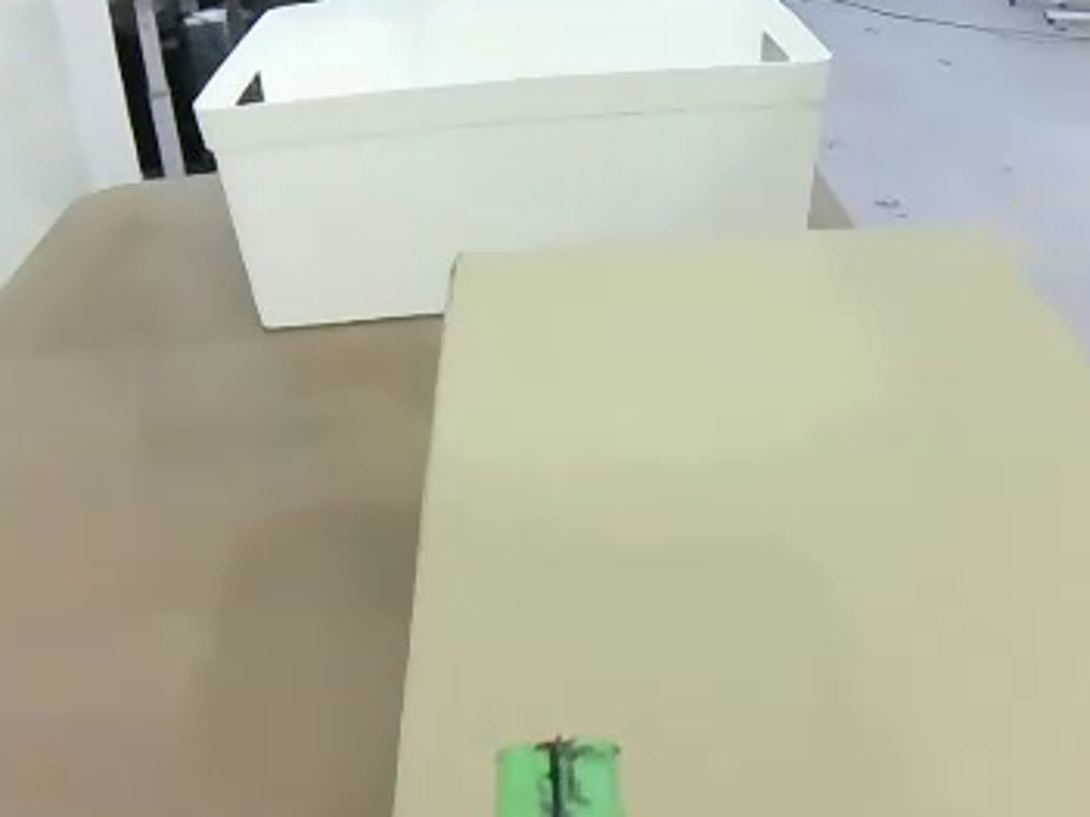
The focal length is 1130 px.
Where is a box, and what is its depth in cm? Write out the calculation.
Position in the image: (395, 135)
Edge pixels: (221, 175), (820, 110)
Span in the image = √((820 − 221)² + (175 − 110)²) = 603 px
True span ≈ 33.2 cm
Distance = focal length × true span / span in the image = 1130 × 33.2 / 603 = 62.2 cm
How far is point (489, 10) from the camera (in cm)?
76.5
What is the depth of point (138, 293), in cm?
71.6
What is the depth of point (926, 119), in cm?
348.3
